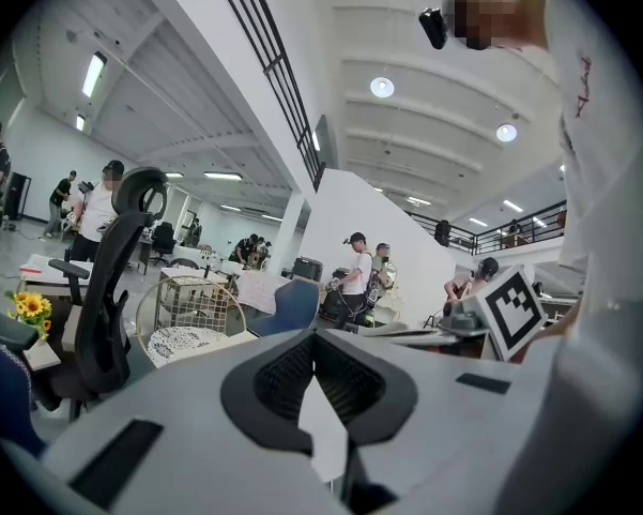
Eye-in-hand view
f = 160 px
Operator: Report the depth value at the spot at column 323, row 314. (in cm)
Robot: 322 centimetres
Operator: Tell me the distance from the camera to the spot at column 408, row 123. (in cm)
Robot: 394 centimetres
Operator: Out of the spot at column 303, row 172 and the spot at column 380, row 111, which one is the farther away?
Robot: the spot at column 380, row 111
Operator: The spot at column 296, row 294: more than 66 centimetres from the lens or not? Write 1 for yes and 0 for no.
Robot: 1
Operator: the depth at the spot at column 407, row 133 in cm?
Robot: 431 centimetres
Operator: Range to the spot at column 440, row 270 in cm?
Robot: 341 centimetres
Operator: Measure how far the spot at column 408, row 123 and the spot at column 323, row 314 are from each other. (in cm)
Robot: 615 centimetres
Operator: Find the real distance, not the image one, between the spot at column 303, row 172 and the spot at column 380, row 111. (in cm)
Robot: 377 centimetres
